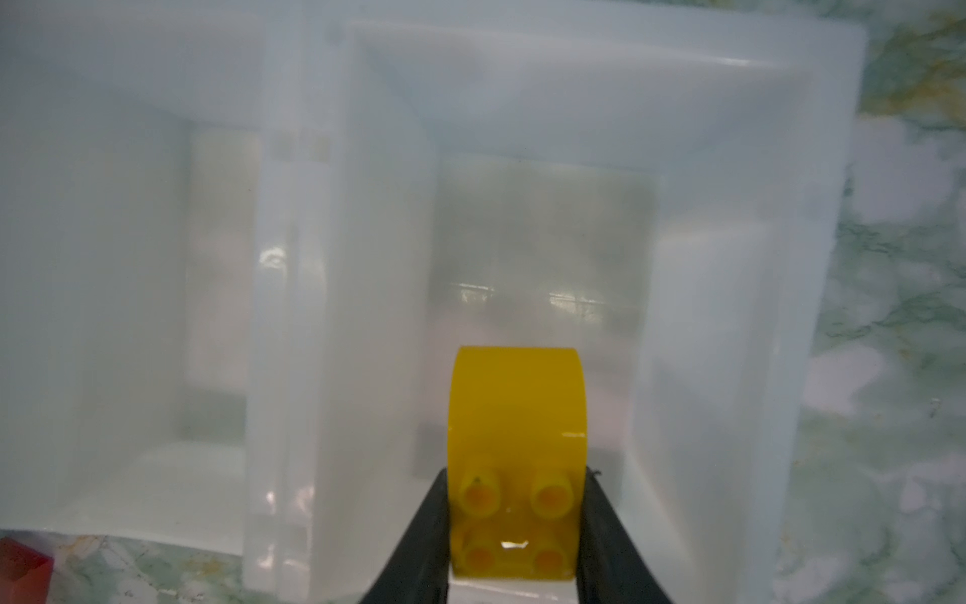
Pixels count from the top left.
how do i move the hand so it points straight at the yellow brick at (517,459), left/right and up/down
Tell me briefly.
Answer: About 0.1 inches to the right and 0.9 inches up.
